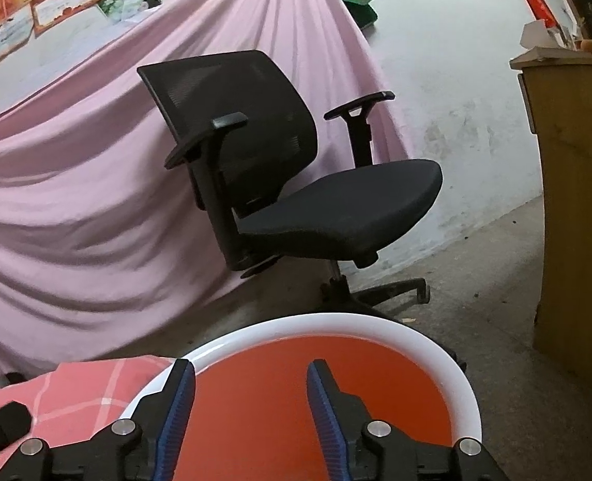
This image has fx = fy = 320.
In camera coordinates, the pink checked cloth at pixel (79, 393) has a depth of 9.4 inches.
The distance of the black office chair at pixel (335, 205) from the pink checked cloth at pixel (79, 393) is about 19.4 inches.
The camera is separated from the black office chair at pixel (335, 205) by 22.6 inches.
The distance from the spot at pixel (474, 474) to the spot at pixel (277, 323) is 10.5 inches.
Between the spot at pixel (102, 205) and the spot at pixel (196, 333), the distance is 22.0 inches.
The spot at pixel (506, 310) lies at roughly 33.8 inches from the camera.
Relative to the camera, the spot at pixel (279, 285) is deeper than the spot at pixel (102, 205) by 12.6 inches.
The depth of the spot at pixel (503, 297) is 36.2 inches.
